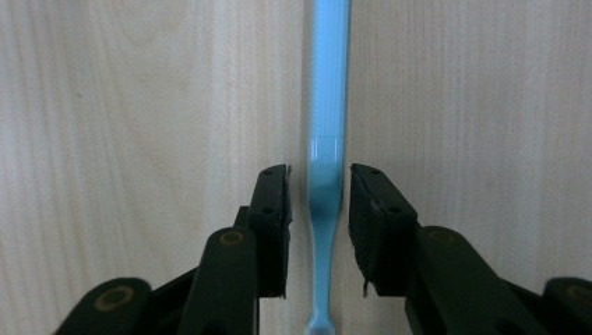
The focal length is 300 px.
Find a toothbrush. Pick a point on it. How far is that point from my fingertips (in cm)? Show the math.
Where the fingertips would meet: at (321, 187), depth ≈ 11.4 cm
Toothbrush: at (327, 179), depth ≈ 11.3 cm
Ahead = object depth − fingertip depth = 11.3 − 11.4 = -0.1 cm
Right of the fingertips ≈ 0.2 cm
Down from the fingertips ≈ -0.3 cm
Straight-line distance = √(ahead² + right² + down²) = √((-0.1)² + 0.2² + (-0.3)²) = 0.4 cm
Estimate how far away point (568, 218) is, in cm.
11.3
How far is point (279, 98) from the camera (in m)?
0.115
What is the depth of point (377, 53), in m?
0.111
